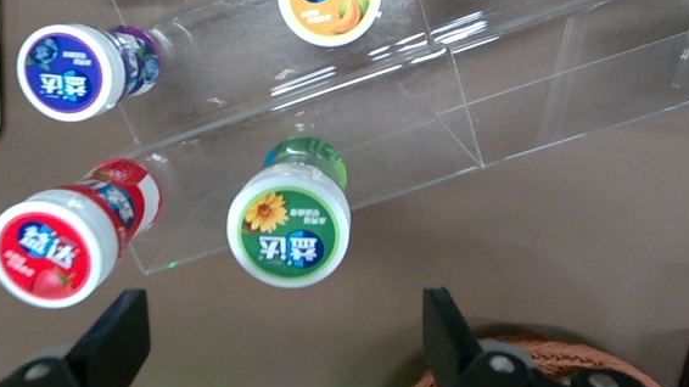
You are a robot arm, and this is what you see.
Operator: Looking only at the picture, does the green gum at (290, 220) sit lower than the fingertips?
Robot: no
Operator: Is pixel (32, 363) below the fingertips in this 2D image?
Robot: yes
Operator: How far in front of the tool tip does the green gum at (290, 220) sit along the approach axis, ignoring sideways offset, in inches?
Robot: 2.1 inches
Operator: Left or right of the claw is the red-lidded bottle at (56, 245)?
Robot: left
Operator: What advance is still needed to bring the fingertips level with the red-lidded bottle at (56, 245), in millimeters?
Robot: 61 millimeters
